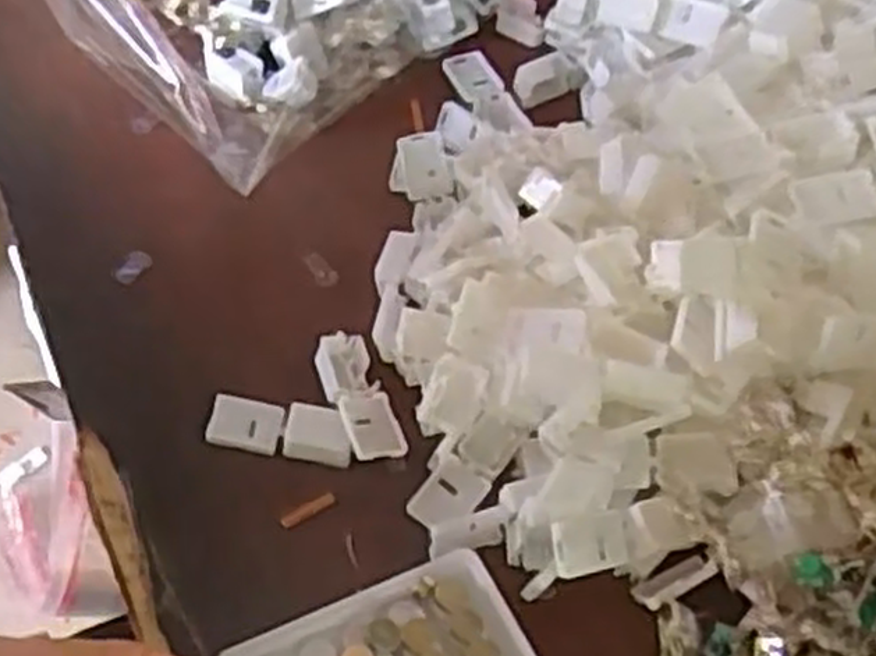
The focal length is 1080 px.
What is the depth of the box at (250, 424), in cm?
41.4
